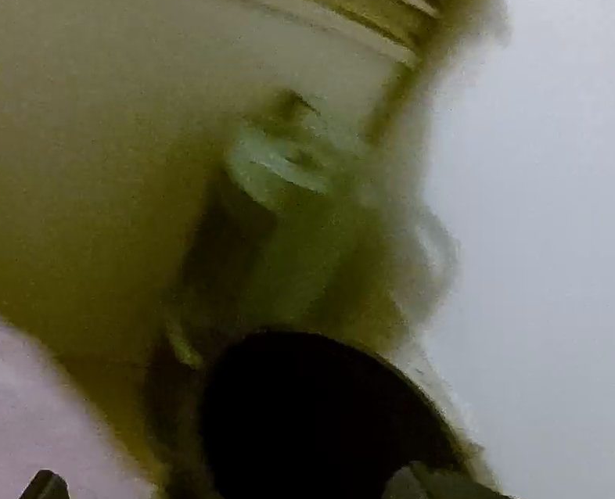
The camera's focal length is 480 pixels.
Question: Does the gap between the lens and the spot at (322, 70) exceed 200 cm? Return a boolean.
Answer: False

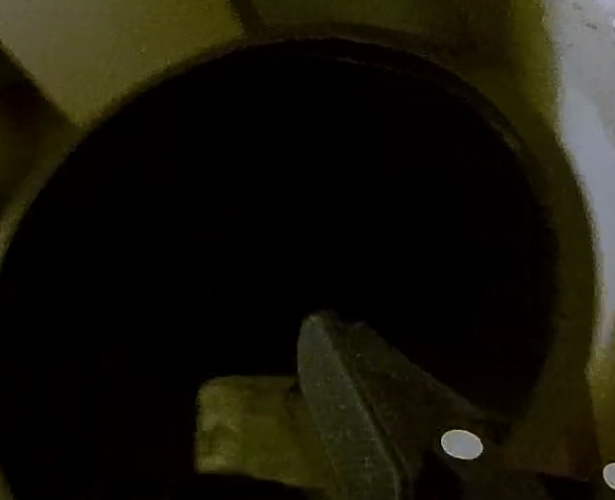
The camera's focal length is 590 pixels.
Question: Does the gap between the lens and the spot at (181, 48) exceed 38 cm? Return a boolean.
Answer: True

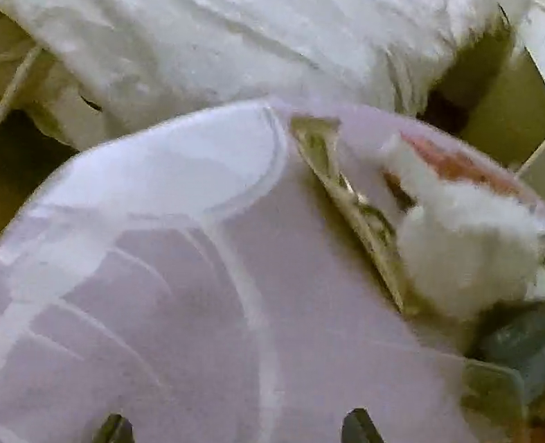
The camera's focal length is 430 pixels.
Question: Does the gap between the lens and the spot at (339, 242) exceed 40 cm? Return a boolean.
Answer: False

